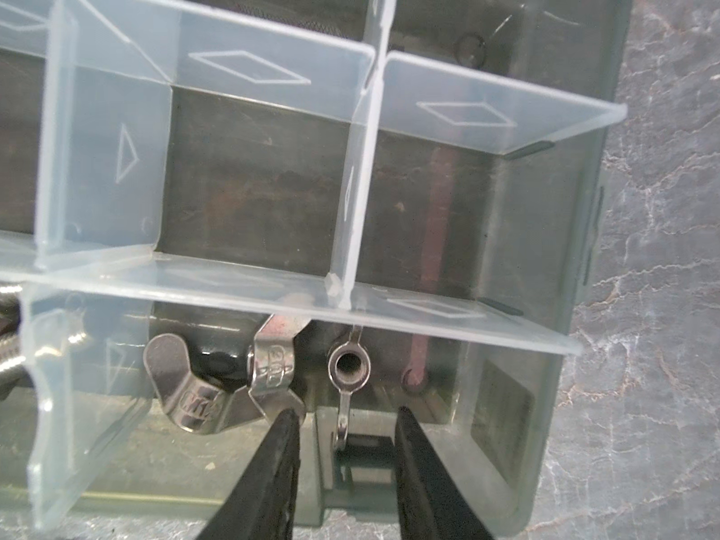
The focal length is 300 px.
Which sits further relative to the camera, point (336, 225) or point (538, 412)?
point (336, 225)

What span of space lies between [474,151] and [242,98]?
0.10 metres

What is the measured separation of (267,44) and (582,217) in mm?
106

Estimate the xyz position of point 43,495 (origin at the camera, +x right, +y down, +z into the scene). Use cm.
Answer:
(-7.8, 5.2, 7.3)

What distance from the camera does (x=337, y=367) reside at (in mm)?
124

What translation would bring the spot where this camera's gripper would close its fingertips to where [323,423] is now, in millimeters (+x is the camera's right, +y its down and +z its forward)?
(-11, 15, 38)

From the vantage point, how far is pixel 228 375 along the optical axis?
0.13 meters

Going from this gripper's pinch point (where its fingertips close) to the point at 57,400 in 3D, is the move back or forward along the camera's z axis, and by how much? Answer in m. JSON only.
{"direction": "back", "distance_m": 0.021}

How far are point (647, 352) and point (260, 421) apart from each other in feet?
0.66

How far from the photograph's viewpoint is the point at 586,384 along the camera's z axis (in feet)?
0.54

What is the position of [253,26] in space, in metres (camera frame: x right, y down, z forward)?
(-0.026, -0.054, 0.069)

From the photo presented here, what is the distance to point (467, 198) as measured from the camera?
0.14 meters

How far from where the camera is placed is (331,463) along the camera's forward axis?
112 mm

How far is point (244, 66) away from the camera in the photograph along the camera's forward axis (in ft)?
0.30

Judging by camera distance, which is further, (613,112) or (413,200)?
(413,200)

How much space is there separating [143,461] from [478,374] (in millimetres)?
134

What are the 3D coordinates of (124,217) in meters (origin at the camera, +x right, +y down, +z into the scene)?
(-0.077, -0.016, 0.095)

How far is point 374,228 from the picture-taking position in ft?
0.45

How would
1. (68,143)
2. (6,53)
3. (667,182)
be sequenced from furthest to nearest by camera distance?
(667,182)
(6,53)
(68,143)

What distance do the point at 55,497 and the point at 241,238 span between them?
8.9 cm

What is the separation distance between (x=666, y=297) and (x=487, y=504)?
0.14 metres

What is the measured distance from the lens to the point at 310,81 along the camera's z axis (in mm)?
93

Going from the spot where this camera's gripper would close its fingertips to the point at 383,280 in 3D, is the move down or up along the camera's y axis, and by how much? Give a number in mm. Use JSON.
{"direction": "up", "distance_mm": 43}

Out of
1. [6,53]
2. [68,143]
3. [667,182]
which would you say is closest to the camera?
[68,143]

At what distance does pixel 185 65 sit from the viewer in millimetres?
95

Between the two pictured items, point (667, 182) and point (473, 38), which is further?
point (667, 182)

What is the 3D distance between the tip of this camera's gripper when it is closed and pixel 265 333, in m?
0.05
